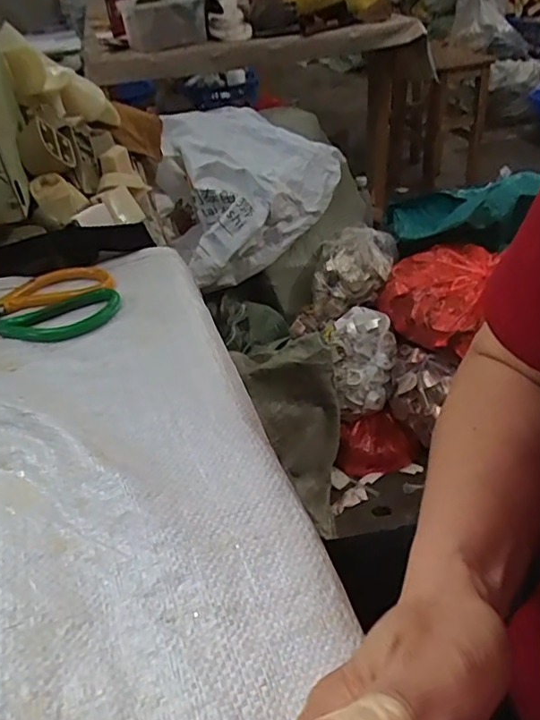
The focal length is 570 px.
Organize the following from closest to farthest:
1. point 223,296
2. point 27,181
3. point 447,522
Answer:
point 447,522 < point 27,181 < point 223,296

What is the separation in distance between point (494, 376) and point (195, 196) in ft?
3.627

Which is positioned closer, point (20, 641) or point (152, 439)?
point (20, 641)

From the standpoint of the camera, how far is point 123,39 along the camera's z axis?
1.522m

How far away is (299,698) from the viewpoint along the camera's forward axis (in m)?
0.238

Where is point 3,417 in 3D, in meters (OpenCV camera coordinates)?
(-0.176, 0.038, 0.374)

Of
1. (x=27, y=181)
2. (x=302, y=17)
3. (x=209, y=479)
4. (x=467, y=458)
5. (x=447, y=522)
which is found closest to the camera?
(x=447, y=522)

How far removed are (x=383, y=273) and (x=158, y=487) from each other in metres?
1.069

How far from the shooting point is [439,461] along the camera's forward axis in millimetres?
285

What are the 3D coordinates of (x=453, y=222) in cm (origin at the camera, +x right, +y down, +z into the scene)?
(42.7, -32.1, 132.2)

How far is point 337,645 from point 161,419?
0.181 metres

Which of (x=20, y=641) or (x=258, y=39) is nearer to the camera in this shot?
(x=20, y=641)

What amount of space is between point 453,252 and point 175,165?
26.16 inches

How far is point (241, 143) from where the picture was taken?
1353mm

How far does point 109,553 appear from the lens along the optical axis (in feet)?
0.977

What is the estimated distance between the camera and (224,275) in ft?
4.229

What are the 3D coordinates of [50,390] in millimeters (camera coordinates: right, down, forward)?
(-158, 22, 407)

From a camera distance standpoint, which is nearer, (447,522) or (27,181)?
(447,522)

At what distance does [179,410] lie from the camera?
1.251 ft

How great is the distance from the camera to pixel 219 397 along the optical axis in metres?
0.398

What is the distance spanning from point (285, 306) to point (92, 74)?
2.407 ft

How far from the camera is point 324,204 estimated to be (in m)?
1.353

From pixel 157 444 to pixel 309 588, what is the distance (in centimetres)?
13.5
